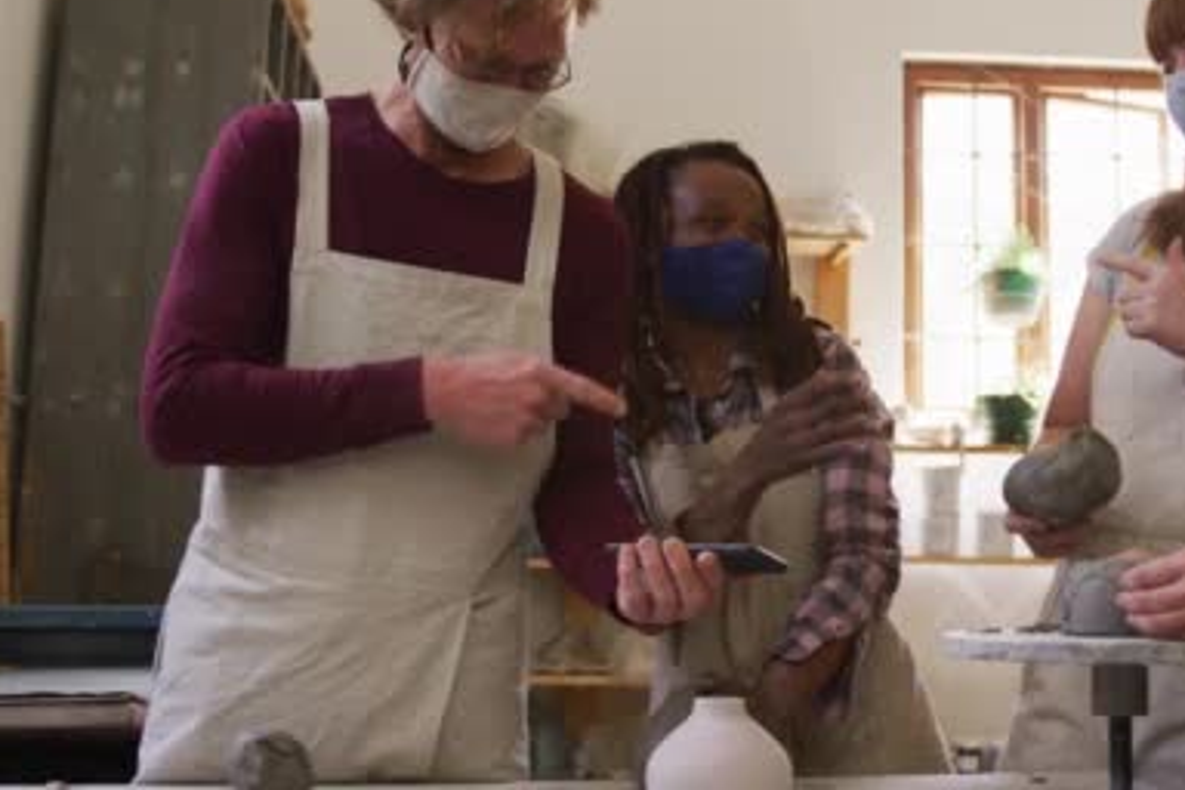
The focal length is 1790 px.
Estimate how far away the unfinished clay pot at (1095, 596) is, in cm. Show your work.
Edges: (1095, 558), (1095, 636)
Actual size ≈ 6.1 cm
Size in pixels = 636 - 558 = 78 px
Distance = focal length × actual size / size in pixels = 1790 × 6.1 / 78 = 140.0 cm
